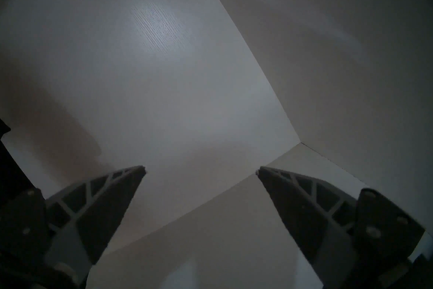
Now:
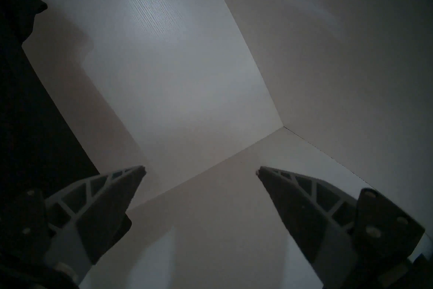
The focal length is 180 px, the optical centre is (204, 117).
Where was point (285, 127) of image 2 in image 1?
[301, 143]
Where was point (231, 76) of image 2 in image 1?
[243, 95]
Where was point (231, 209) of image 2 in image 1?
[253, 235]
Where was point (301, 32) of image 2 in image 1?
[318, 54]
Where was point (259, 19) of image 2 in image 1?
[270, 39]
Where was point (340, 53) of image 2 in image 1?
[364, 77]
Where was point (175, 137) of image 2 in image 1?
[189, 160]
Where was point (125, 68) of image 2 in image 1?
[135, 94]
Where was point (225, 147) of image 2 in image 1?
[241, 167]
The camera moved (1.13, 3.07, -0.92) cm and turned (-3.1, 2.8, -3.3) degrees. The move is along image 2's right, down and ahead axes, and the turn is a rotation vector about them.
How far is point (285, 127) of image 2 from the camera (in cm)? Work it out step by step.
Same point in image 1: (301, 143)
Lens distortion: too large to triangulate
Depth ≈ 50.7 cm
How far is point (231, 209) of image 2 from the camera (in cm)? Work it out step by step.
Same point in image 1: (253, 235)
Lens distortion: too large to triangulate
Depth ≈ 35.8 cm
